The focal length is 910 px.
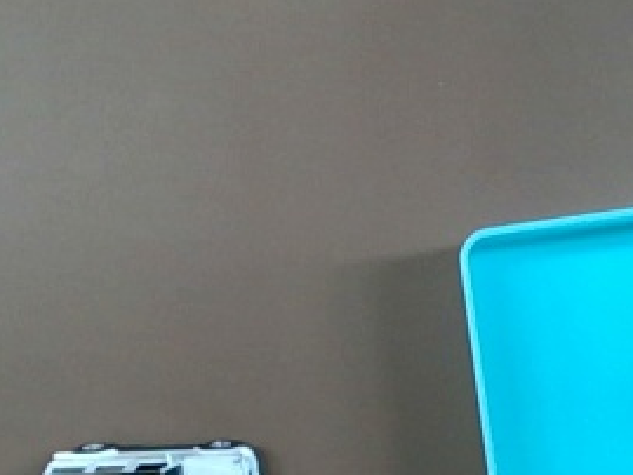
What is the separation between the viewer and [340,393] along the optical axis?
1.848 feet

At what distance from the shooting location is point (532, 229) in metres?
0.456

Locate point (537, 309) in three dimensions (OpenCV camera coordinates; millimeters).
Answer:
(136, 44, 552)

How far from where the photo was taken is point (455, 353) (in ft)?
1.827

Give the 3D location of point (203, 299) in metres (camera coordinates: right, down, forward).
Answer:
(-0.069, 0.039, 0.569)

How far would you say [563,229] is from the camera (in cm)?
49.2

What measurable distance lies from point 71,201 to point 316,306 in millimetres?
165

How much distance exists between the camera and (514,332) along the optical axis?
1.814ft

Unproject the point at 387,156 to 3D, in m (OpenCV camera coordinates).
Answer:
(0.044, -0.049, 0.558)

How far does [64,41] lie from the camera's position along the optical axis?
0.572 meters

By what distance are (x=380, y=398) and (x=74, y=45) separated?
0.940ft

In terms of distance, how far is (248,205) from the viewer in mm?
565

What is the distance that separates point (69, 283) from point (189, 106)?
133 mm

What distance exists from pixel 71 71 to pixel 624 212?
339mm

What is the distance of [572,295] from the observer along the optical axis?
55.0 cm

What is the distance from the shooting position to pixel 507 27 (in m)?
0.551

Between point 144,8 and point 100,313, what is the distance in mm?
189

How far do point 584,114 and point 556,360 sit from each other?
0.152 metres
